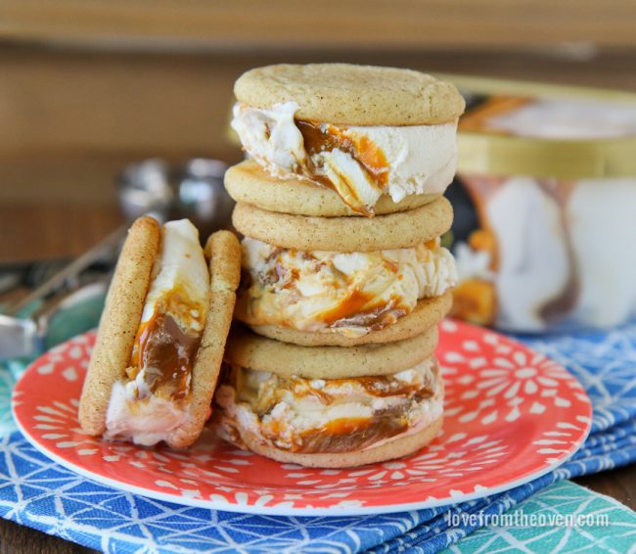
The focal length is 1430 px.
Estimate how far from the lens the red plate is. I need it in millimeters.
Answer:
467
Taking depth into account, what's the distance between the red plate located at (459, 465) and the point at (511, 395) (millimeters)?
Answer:
64
What is the distance between the vanilla ice cream layer located at (163, 343) and the point at (314, 193), measured point to point (millimeters)?
Answer:
67
